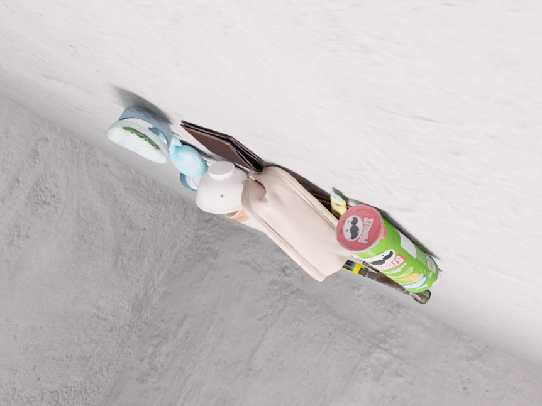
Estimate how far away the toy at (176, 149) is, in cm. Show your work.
Edge pixels: (151, 127), (199, 178)
Actual size across the line of sight ≈ 14.0 cm
Size in the image = √((199 - 151)² + (178 - 127)²) = 70 px
Focal length ≈ 580 px
Distance from the camera = focal length · actual size / size in the image = 580 · 14.0 / 70 = 116.0 cm
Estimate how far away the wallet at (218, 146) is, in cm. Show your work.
Edge pixels: (181, 124), (264, 166)
Actual size across the line of sight ≈ 14.7 cm
Size in the image = √((264 - 181)² + (166 - 124)²) = 93 px
Distance from the camera = focal length · actual size / size in the image = 580 · 14.7 / 93 = 91.7 cm
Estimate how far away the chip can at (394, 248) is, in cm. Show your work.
Edge pixels: (342, 215), (434, 283)
Actual size across the line of sight ≈ 17.6 cm
Size in the image = √((434 - 342)² + (283 - 215)²) = 114 px
Distance from the camera = focal length · actual size / size in the image = 580 · 17.6 / 114 = 89.5 cm
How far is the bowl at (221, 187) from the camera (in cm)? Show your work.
Edge pixels: (220, 160), (220, 214)
Actual size across the line of sight ≈ 10.1 cm
Size in the image = 214 - 160 = 54 px
Distance from the camera = focal length · actual size / size in the image = 580 · 10.1 / 54 = 108.5 cm
